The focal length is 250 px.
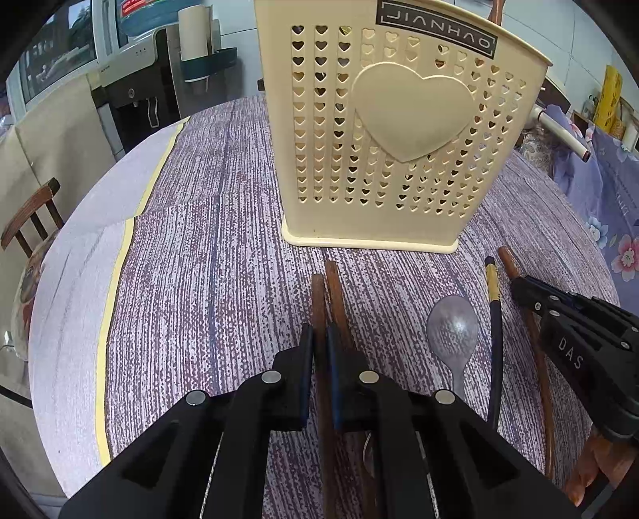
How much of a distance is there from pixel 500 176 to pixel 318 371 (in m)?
0.32

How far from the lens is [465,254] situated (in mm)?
163

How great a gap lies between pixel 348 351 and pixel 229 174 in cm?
20.0

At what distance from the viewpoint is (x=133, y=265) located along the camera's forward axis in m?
0.15

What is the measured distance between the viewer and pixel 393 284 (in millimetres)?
147

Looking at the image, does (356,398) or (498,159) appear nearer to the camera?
(356,398)

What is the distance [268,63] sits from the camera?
71 mm

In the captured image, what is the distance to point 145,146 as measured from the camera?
0.28 m

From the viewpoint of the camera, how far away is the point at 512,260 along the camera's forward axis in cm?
15.7

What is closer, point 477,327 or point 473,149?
point 473,149

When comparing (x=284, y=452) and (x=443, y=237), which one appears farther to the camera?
(x=443, y=237)

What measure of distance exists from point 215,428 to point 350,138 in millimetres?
128

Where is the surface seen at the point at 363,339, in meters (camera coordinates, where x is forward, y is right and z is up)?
(0.127, 0.023, -0.038)

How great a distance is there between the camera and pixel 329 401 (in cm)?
10.6

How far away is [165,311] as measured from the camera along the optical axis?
0.434 ft

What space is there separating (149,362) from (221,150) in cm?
23.5

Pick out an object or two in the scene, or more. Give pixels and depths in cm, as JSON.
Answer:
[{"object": "grey spoon", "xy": [452, 326], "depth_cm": 11.9}, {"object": "cream utensil holder", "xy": [400, 131], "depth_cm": 9.3}, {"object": "brown chopstick", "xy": [318, 304], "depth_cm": 13.6}]

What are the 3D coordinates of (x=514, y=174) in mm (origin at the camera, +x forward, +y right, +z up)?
(258, 288, 139)
